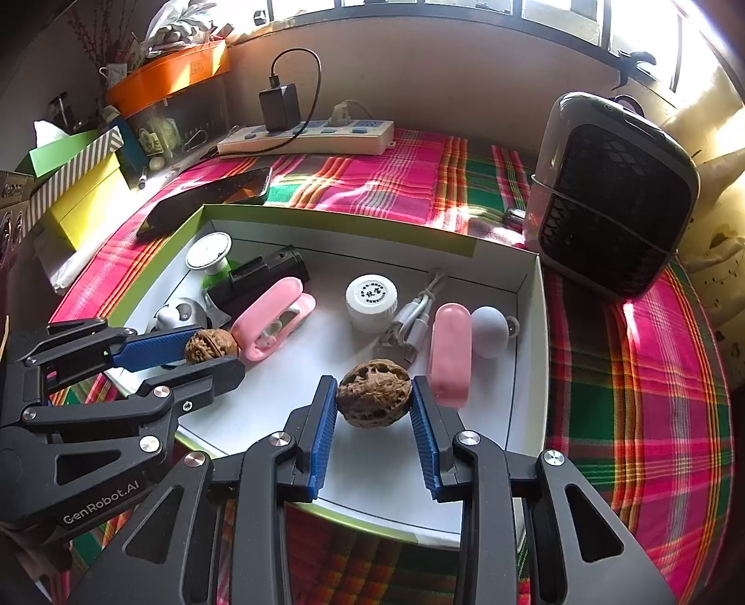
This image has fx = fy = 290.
Q: If the hand sits mid-frame, which side of it, right or left, has more room to spare because of the pink clip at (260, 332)?
A: right
Q: Which half of the frame is the better place to drop a tool that must not touch the pink clip, left or right?
A: right
